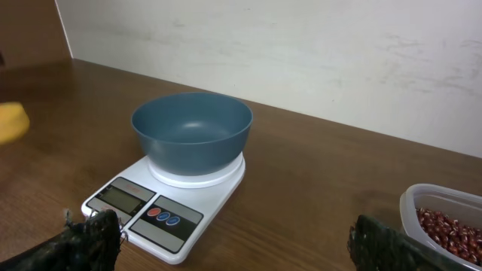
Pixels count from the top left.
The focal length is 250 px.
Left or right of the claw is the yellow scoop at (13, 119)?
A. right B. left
B
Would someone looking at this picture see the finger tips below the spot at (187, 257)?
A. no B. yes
A
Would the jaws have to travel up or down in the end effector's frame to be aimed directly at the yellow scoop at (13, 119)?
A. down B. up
A
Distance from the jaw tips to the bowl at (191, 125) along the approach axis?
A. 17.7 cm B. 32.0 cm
B
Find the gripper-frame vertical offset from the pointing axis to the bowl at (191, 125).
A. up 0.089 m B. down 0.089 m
B
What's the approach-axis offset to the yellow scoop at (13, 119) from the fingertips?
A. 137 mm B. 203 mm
B
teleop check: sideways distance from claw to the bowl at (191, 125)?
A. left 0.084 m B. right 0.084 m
A
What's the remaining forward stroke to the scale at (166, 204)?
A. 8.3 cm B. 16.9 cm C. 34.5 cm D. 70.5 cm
B
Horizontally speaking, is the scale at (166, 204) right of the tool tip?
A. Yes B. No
B
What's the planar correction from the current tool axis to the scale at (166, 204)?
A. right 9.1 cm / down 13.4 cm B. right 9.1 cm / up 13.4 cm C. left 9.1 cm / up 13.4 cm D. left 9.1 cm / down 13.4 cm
D
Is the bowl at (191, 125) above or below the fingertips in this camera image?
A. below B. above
B
